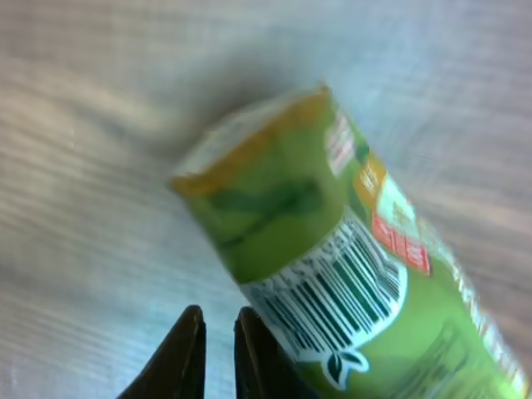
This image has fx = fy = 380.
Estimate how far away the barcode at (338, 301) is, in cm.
8.1
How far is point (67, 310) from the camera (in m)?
0.14
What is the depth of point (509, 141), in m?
0.12
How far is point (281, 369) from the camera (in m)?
0.06
